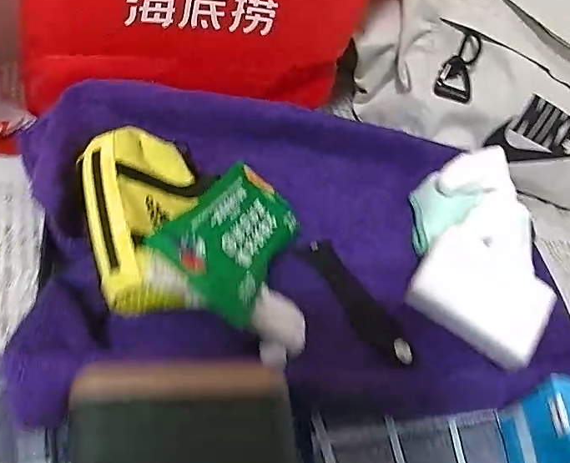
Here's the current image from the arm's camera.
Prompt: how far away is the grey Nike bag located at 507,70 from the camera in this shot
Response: approximately 39.7 cm

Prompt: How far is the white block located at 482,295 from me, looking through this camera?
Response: approximately 28.0 cm

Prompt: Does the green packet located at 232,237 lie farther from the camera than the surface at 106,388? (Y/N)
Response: Y

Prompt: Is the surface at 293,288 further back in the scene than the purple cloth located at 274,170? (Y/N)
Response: N

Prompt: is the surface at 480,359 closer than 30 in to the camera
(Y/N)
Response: Y

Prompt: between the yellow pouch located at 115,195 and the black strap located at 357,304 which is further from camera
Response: the black strap

